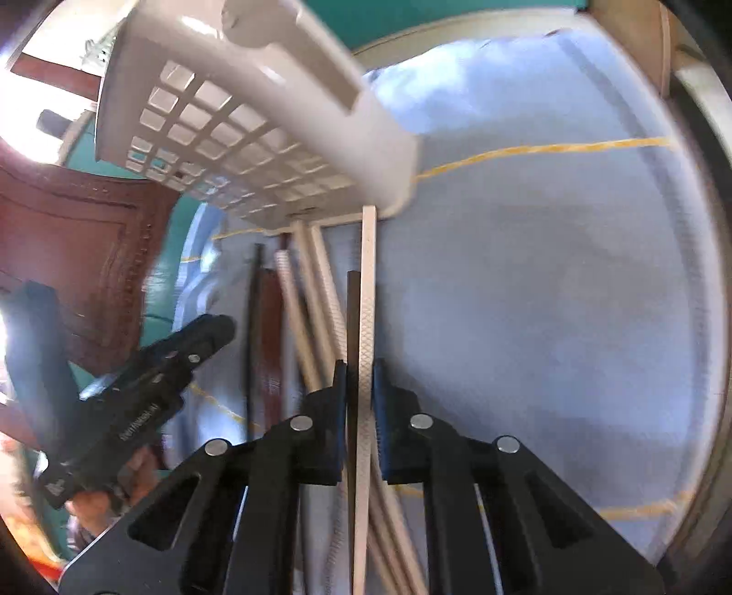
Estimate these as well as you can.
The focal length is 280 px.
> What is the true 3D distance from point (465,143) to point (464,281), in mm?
Roughly 83 millimetres.
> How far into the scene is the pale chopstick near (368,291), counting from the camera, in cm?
Roughly 13.7 centimetres.
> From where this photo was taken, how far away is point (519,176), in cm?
Roughly 11.5 centimetres.
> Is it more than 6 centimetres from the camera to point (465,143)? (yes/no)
Yes.
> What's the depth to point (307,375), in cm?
Roughly 15.4 centimetres.
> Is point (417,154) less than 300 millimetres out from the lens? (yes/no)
Yes.
